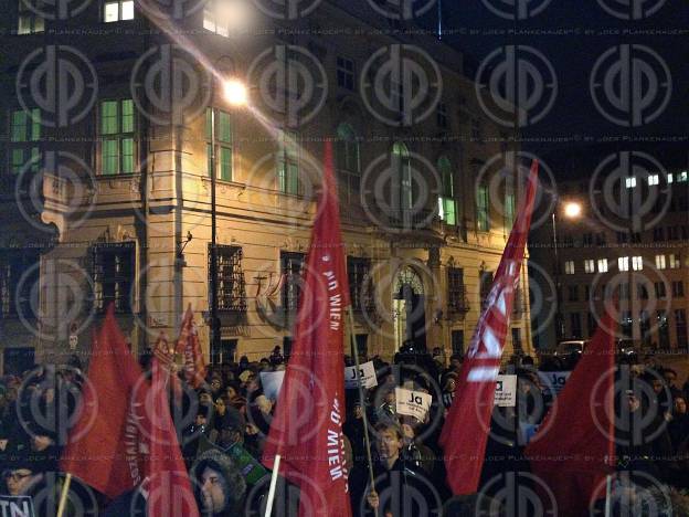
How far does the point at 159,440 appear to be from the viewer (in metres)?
5.23

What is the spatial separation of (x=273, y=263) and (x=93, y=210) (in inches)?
194

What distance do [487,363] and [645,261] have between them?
2642 inches

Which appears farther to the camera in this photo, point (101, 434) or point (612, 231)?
point (612, 231)

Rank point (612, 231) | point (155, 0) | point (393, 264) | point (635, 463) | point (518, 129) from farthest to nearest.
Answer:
point (612, 231) → point (518, 129) → point (393, 264) → point (155, 0) → point (635, 463)

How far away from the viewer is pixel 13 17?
2153 centimetres

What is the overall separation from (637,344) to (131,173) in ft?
121

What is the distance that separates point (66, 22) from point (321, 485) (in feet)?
61.9

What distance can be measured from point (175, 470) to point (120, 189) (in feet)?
51.2

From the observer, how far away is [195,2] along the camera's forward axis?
64.9 ft

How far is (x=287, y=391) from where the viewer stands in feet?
17.4

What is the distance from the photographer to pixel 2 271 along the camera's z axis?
20.4 m

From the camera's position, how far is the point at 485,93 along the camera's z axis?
3569cm

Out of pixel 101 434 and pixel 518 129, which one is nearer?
pixel 101 434

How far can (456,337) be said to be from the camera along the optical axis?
31.1m

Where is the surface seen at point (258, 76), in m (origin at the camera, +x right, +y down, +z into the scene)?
(-2.34, -4.97, 21.83)

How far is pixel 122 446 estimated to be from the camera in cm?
622

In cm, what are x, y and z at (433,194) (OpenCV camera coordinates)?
(340, -243, 3053)

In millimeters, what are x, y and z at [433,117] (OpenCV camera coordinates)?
(3444, -5454, 30906)

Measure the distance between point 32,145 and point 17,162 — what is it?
605mm

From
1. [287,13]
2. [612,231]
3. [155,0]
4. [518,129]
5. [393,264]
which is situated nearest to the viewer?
[155,0]

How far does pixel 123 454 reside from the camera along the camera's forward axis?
6246 millimetres
